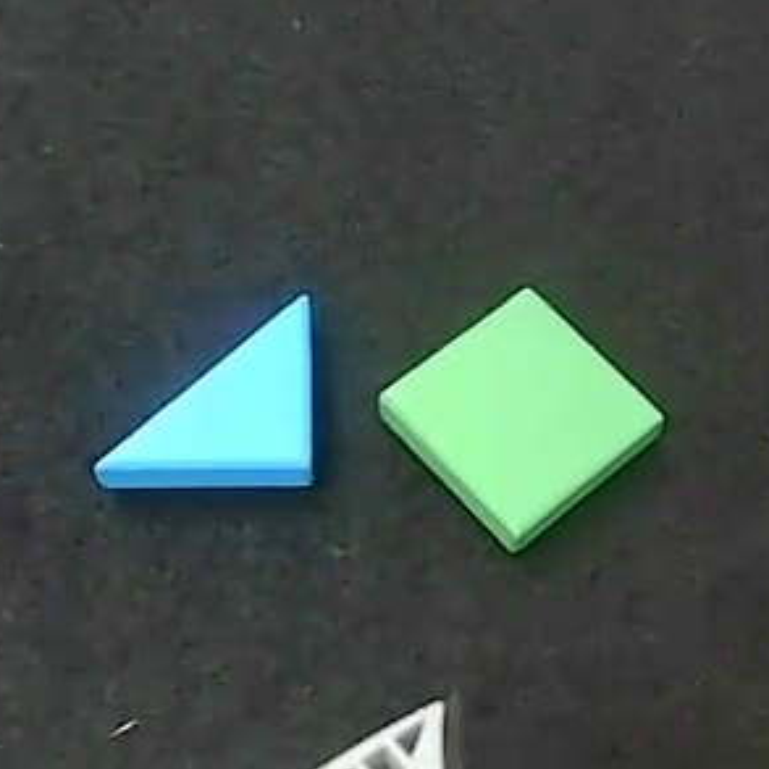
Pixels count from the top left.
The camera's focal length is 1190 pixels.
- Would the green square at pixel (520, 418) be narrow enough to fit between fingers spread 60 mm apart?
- yes
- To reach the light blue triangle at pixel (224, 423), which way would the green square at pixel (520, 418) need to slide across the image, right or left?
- left
